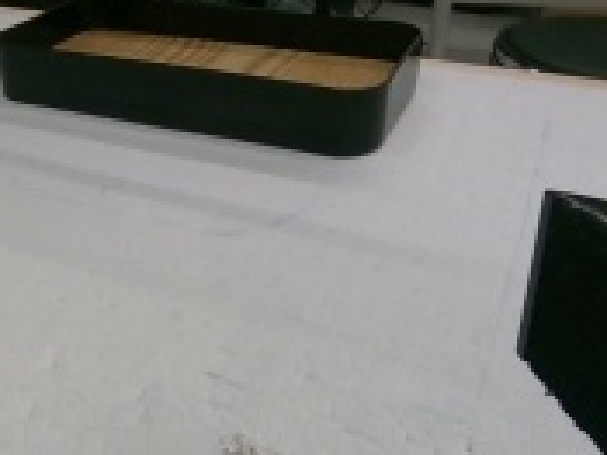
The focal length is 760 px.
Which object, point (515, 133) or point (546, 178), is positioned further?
point (515, 133)

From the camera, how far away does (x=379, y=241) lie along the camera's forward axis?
0.885 ft

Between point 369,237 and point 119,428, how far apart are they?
0.391 ft

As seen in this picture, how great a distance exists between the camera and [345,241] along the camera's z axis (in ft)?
0.881

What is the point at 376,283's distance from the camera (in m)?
0.250

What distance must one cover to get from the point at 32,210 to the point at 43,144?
0.198 feet

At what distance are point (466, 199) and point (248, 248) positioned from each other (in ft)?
0.288

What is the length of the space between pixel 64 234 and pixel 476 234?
0.144m

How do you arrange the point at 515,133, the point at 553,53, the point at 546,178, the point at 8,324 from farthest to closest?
the point at 553,53
the point at 515,133
the point at 546,178
the point at 8,324

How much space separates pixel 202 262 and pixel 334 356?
59 millimetres

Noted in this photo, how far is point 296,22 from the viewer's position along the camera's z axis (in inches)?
16.00

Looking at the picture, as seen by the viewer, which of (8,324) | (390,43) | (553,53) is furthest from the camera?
(553,53)

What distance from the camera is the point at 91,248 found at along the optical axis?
25.6 cm

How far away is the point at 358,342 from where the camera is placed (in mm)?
223

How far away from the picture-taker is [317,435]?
19.2cm

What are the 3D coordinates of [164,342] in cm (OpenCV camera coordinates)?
(-4.0, 3.3, 21.6)

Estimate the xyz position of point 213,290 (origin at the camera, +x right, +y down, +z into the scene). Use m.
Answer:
(-0.029, 0.020, 0.240)

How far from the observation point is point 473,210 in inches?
11.50

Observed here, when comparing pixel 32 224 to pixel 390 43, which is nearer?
pixel 32 224

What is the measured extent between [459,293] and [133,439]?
0.113 metres

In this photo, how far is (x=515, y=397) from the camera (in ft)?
0.687

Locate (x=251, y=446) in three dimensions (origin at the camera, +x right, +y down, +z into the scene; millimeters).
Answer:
(-13, 53, 187)

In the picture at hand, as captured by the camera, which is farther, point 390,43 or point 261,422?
point 390,43
